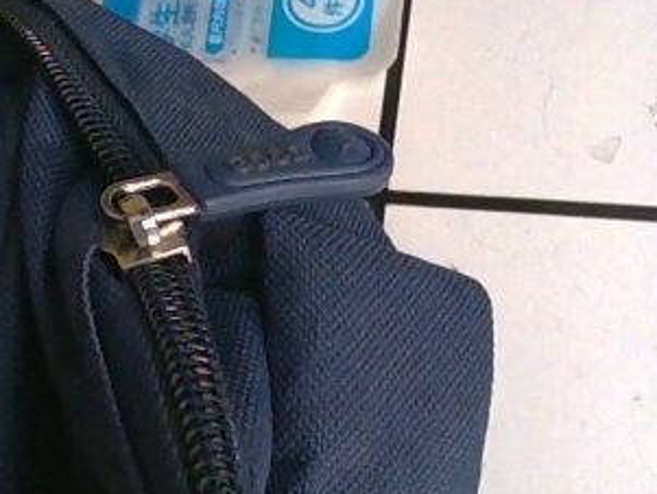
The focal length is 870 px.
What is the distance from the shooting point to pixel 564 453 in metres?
0.179

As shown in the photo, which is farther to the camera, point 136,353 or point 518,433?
point 518,433

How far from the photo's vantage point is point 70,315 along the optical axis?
0.096 metres

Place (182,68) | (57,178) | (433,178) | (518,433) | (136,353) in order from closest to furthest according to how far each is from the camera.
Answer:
(136,353)
(57,178)
(182,68)
(518,433)
(433,178)

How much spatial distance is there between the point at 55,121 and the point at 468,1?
0.149 metres

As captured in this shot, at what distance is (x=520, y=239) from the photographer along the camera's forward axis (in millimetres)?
202

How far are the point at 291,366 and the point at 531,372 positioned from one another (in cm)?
10.1

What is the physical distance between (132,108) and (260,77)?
116mm

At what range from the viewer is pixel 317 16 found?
234mm

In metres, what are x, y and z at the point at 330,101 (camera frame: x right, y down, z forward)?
(0.000, -0.036, 0.223)

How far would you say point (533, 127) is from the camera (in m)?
0.214

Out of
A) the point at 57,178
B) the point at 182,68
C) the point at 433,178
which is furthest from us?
the point at 433,178

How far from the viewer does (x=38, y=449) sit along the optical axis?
103mm

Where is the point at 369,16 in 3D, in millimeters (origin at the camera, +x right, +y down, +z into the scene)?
(10, -60, 233)

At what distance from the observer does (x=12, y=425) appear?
0.102 metres

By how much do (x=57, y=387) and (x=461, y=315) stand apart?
0.051 metres

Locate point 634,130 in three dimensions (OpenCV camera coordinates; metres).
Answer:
(0.069, -0.027, 0.212)

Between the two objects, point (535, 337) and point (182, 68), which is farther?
point (535, 337)

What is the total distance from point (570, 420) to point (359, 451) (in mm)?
97

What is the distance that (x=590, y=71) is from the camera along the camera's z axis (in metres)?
0.220

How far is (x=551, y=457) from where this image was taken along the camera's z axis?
179mm

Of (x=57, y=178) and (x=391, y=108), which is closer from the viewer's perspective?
(x=57, y=178)

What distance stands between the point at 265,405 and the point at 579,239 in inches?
4.84
